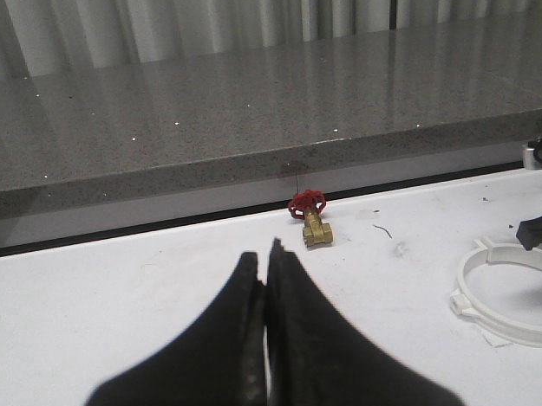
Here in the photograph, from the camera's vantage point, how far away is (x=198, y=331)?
8.1 centimetres

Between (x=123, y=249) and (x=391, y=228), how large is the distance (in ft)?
1.161

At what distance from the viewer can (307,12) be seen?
1.076m

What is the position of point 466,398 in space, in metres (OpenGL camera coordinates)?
(0.157, -0.157, -0.352)

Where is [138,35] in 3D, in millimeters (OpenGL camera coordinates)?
(-332, 418, -1053)

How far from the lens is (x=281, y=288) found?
0.324 ft

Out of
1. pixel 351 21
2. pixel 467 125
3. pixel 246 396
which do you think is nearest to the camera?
pixel 246 396

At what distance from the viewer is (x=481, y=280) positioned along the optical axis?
1.506ft

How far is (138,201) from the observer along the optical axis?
58.0 cm

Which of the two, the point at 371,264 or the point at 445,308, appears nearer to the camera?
the point at 445,308

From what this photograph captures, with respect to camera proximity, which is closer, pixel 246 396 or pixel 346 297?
pixel 246 396

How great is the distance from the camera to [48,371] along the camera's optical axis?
415 mm

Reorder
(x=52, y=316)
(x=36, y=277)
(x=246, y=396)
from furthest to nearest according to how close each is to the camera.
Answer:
(x=36, y=277) → (x=52, y=316) → (x=246, y=396)

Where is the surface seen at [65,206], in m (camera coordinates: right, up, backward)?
(-0.272, -0.004, -0.567)

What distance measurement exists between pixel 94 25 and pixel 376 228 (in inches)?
34.26

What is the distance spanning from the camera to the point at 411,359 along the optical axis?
38.7cm

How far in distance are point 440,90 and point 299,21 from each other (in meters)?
0.539

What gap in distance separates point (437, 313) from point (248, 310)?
386 mm

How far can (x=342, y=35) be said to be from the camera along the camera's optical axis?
113.2cm

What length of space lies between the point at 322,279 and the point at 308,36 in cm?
81.7

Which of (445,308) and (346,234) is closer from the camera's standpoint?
(445,308)

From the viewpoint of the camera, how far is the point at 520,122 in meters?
0.597

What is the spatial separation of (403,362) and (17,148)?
0.623 m
